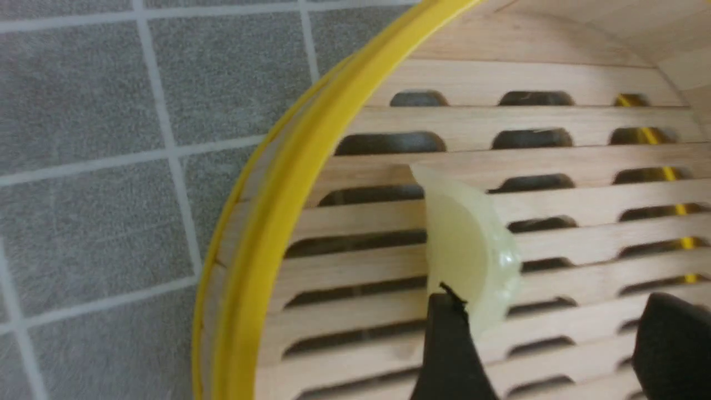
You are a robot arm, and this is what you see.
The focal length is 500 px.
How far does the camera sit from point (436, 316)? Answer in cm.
10.2 centimetres
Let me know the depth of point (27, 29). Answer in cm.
14.0 centimetres
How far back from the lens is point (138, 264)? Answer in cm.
15.4 centimetres
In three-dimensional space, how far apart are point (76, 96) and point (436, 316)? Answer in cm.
12.0 centimetres
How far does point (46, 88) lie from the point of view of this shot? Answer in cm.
14.3 centimetres
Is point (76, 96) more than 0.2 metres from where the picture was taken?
no
